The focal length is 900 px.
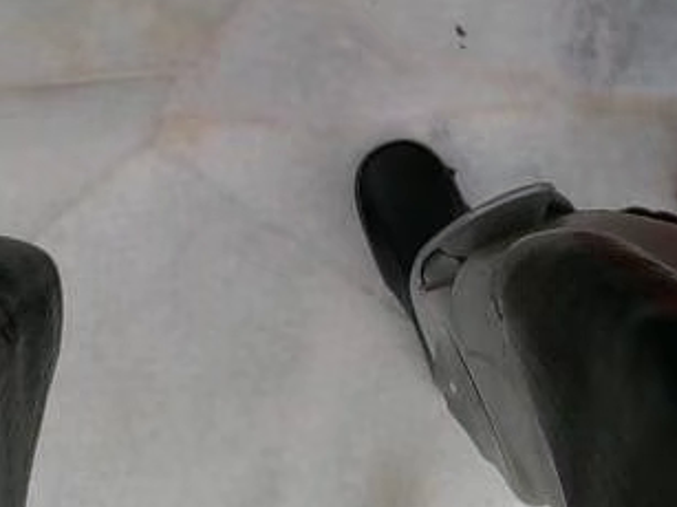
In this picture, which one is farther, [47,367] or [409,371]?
[409,371]

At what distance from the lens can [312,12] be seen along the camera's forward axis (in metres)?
0.624

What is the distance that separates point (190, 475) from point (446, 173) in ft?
0.935

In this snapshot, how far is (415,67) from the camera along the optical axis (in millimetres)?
632

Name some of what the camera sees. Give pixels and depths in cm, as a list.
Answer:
- marble floor (69, 203): 63.4 cm

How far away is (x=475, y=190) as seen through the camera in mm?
643

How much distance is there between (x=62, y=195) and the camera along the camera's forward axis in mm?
633

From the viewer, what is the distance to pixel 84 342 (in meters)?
0.644

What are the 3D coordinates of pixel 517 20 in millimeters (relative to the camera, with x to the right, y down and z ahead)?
(121, -160, 631)

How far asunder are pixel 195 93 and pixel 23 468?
1.839 feet

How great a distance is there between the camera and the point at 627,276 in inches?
3.49

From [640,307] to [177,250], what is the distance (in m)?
0.575

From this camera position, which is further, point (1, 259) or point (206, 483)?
point (206, 483)

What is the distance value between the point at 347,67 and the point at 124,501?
1.167 feet

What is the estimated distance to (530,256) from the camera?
10.7cm

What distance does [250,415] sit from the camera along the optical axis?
65.2 cm

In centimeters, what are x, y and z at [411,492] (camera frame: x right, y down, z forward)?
(5.0, 17.2, 66.0)
